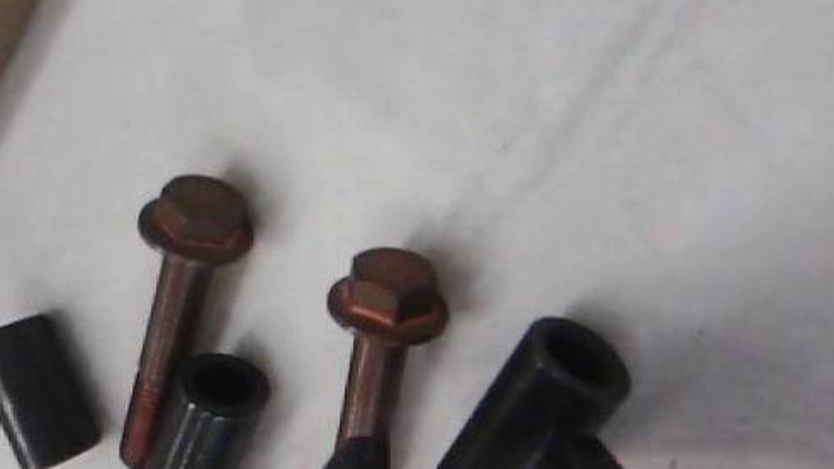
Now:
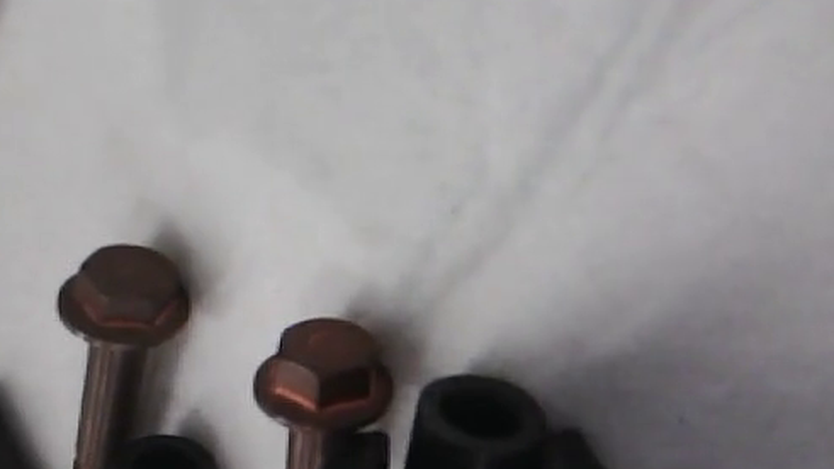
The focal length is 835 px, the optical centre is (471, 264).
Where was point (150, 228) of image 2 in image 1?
[220, 162]
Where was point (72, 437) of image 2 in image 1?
[132, 356]
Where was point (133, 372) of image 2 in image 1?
[199, 293]
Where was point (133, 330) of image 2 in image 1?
[206, 250]
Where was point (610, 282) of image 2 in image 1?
[643, 211]
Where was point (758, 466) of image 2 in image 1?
[766, 375]
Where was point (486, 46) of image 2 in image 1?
out of view
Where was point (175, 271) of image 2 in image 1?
[242, 202]
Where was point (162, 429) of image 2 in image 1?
[218, 348]
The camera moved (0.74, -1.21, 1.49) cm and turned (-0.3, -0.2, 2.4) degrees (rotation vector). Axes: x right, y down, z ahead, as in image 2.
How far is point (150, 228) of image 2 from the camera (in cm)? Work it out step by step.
In image 1: (220, 162)
Lens distortion: small
Corrected for the turn = (220, 162) rotated by (0.3, 0.2, -2.4) degrees = (219, 168)
Shift in x = 219 - 150 = 69 px
Pixels from centre = 219 - 471 = -252 px
Depth = (focal length * move right - pixels from centre * move ahead) / shift = (835 * 0.74 - (-252) * 1.49) / 69 = (617.9 - (-375.48)) / 69 = 993.38 / 69 = 14.4 cm
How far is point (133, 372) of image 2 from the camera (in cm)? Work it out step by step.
In image 1: (199, 293)
Lens distortion: small
Corrected for the turn = (199, 293) rotated by (0.3, 0.2, -2.4) degrees = (204, 300)
Shift in y = 300 - 372 = -72 px
Pixels from centre = 300 - 264 = 36 px
Depth = (focal length * move down - pixels from centre * move ahead) / shift = (835 * (-1.21) - 36 * 1.49) / (-72) = (-1010.35 - 53.64) / (-72) = -1063.99 / (-72) = 14.8 cm
